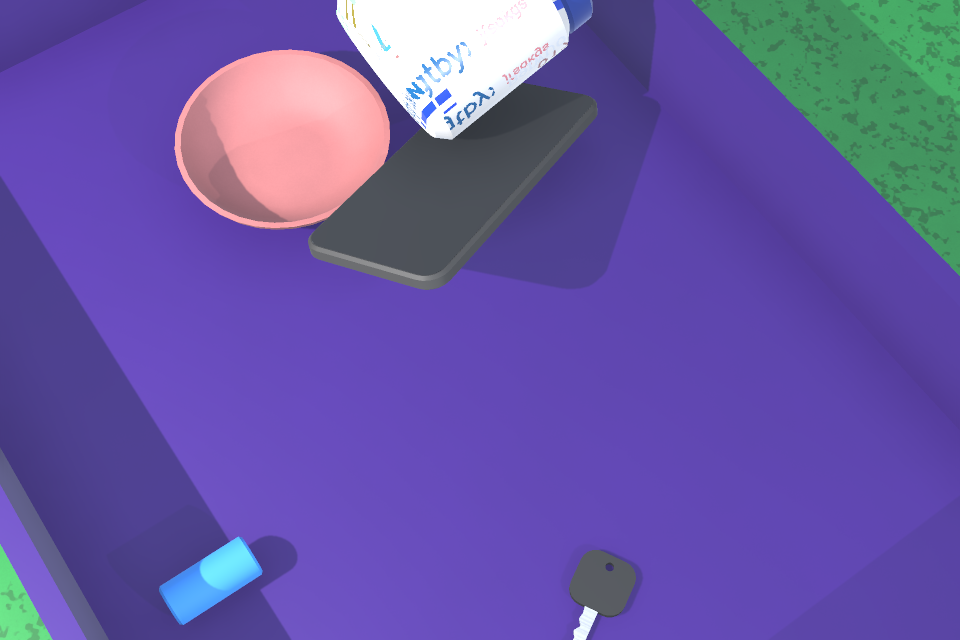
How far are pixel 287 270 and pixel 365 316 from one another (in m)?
0.05

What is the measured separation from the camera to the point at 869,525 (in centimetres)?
58.8

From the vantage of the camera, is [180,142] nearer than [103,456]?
No

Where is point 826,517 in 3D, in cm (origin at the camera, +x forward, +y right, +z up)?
(58.9, 16.0, -9.1)

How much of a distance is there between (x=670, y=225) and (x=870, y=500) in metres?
0.17

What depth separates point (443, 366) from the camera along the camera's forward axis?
620 mm

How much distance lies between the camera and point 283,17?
28.13 inches

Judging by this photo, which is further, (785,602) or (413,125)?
(413,125)

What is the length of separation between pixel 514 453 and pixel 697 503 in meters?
0.09

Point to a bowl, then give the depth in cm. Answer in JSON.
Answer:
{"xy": [281, 138], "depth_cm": 67.3}

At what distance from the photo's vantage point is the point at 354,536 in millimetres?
582

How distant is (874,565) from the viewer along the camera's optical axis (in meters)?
0.58

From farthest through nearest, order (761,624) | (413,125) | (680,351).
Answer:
(413,125), (680,351), (761,624)

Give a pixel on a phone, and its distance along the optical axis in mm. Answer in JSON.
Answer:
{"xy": [451, 189], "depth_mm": 611}

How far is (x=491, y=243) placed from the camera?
2.138ft

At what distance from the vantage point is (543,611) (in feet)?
1.86

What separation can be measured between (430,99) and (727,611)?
268mm

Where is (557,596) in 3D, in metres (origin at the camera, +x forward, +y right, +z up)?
(0.571, 0.035, -0.124)

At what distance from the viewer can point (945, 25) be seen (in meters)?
0.72
